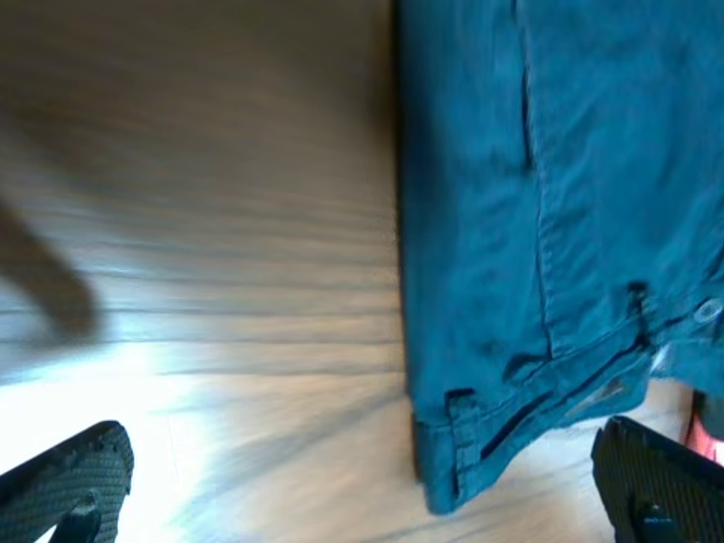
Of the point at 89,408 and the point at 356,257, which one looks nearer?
the point at 89,408

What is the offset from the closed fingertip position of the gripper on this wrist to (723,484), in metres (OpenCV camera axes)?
(0.050, -0.005, -0.030)

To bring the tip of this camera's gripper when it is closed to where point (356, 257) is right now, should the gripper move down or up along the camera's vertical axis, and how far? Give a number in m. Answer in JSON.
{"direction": "up", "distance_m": 0.038}

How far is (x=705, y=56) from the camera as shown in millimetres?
234

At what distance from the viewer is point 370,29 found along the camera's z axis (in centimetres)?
12.8

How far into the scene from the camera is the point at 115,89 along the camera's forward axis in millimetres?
99

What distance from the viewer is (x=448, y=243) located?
167mm

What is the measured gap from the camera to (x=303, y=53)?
120 millimetres

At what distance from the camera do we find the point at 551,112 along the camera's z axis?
0.179m

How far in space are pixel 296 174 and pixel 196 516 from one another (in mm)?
101

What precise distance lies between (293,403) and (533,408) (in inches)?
5.08

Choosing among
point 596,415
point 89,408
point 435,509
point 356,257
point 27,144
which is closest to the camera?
point 27,144

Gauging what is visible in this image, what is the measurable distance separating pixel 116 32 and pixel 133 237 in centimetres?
4.2

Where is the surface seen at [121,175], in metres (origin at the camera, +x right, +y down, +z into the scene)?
(-0.051, -0.020, 0.104)

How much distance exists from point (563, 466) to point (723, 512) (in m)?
0.234

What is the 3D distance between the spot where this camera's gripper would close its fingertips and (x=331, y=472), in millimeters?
80

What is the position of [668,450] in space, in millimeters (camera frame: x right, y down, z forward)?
(49, 28, 77)

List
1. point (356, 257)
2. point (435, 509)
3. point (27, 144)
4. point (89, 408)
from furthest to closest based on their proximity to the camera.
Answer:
point (435, 509), point (356, 257), point (89, 408), point (27, 144)

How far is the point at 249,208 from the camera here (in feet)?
0.403

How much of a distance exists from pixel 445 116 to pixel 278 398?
0.099 metres

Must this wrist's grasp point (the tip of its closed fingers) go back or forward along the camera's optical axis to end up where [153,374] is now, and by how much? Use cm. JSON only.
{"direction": "forward", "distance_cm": 2.6}

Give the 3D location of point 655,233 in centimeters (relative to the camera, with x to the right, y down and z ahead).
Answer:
(15.2, -2.0, 25.1)

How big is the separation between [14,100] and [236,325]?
6.8cm

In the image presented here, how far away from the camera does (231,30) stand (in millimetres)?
108

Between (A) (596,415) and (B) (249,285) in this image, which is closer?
(B) (249,285)

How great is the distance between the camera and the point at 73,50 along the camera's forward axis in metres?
0.093

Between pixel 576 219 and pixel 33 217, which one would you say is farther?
pixel 576 219
